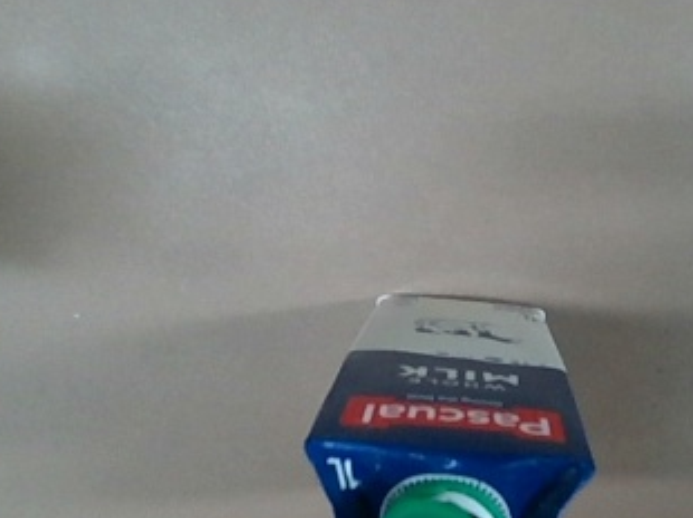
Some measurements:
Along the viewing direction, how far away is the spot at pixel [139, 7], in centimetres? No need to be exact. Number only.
39
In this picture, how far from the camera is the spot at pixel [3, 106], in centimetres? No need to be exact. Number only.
40
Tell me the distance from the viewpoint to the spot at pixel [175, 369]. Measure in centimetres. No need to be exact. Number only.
41
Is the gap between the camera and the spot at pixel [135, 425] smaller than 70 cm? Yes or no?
Yes.
